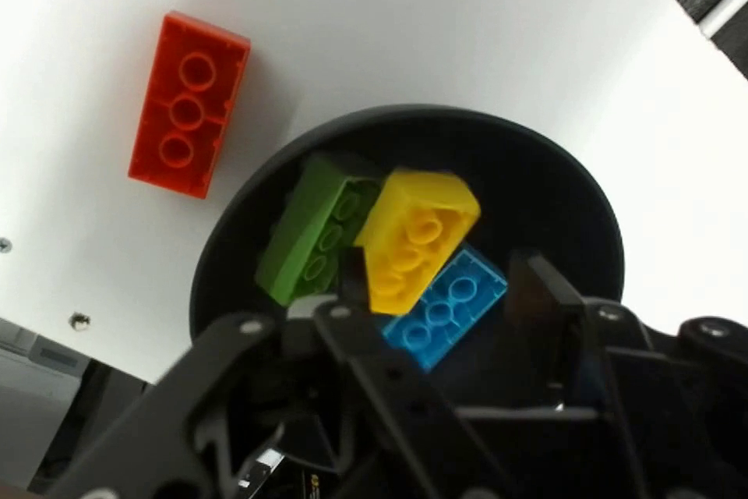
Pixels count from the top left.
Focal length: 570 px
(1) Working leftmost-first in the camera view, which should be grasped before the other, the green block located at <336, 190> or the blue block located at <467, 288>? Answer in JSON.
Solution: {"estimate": "the green block"}
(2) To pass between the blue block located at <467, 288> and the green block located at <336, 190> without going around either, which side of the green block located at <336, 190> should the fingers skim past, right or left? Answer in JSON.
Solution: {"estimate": "right"}
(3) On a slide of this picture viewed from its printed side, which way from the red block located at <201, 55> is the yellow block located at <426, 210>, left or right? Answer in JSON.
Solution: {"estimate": "right"}
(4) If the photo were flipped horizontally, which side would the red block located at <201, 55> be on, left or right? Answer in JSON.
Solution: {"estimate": "right"}
